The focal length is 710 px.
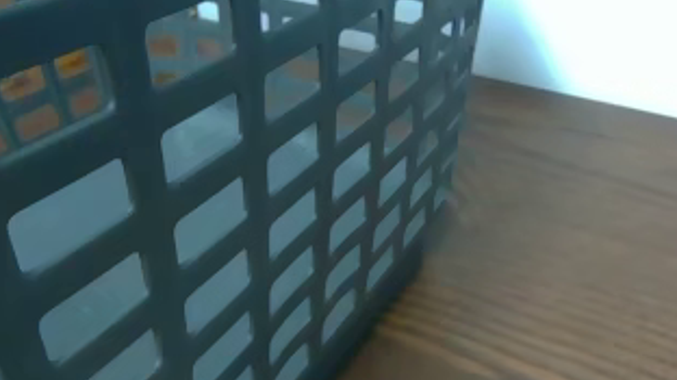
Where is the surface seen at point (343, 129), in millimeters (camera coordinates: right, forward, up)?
(3, 248, 20)

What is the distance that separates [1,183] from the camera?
0.127 m

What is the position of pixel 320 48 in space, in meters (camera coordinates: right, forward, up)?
(-0.004, 0.206, 0.039)

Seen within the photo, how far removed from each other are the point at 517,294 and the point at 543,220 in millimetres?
81

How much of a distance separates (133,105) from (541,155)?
0.417m

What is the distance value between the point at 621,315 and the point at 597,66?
0.302m

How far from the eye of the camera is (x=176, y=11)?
15.1 cm

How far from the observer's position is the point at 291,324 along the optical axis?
10.25 inches

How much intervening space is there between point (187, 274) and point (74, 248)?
3.5 cm

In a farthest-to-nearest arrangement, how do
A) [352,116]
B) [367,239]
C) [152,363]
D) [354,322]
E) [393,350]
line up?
[393,350], [354,322], [367,239], [352,116], [152,363]

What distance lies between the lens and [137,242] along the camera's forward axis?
161 millimetres

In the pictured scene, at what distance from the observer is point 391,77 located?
0.838 feet

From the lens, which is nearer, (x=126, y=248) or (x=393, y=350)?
(x=126, y=248)

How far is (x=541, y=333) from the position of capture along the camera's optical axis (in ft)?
1.144

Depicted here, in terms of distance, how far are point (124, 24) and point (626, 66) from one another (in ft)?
1.724

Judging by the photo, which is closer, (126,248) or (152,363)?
(126,248)

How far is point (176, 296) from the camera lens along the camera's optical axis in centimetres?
17.8

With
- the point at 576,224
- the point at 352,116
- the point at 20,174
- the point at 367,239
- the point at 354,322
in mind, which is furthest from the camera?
the point at 576,224

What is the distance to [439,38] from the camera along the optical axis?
28.6 centimetres

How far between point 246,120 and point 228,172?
0.013 metres

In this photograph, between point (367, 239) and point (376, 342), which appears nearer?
point (367, 239)

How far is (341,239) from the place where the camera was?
0.272m

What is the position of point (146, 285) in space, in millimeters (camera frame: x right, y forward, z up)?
(-42, 170, -22)
